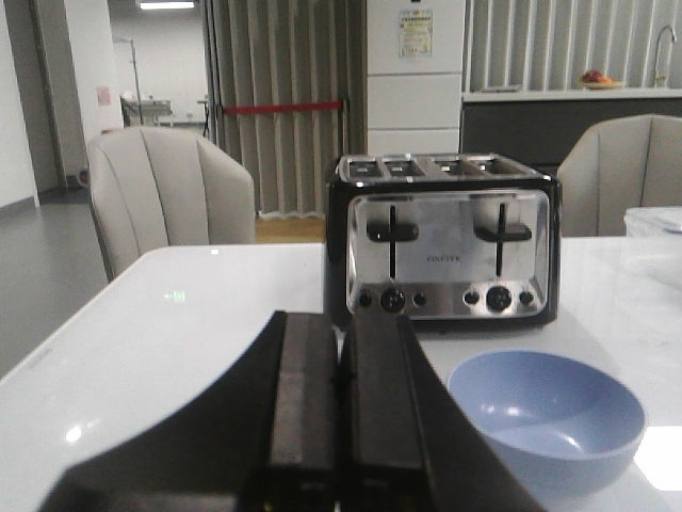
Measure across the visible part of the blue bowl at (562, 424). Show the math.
Physical size ≈ 12.9 cm
Edge pixels: (501, 350), (612, 480)
Size in pixels = √((612 - 501)² + (480 - 350)²) = 171 px
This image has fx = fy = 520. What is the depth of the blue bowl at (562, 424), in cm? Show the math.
Distance = focal length · physical size / size in pixels = 520 · 12.9 / 171 = 39.2 cm
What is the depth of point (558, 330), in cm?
59.2
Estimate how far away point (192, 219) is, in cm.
161.2
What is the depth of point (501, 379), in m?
0.44
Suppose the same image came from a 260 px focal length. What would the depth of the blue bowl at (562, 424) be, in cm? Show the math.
Distance = focal length · physical size / size in pixels = 260 · 12.9 / 171 = 19.6 cm
